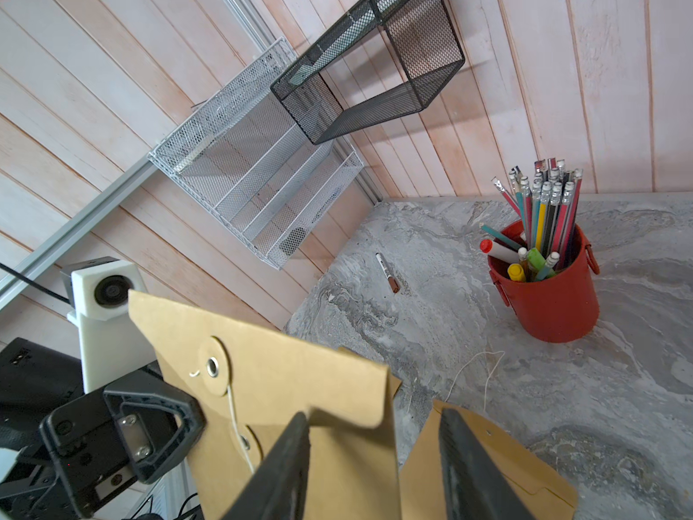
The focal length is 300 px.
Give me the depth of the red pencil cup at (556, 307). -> 32.6 centimeters
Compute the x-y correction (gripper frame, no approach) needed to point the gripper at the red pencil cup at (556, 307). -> 19.3 centimeters to the right, 10.2 centimeters down
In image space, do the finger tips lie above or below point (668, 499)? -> above
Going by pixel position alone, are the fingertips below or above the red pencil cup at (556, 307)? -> below
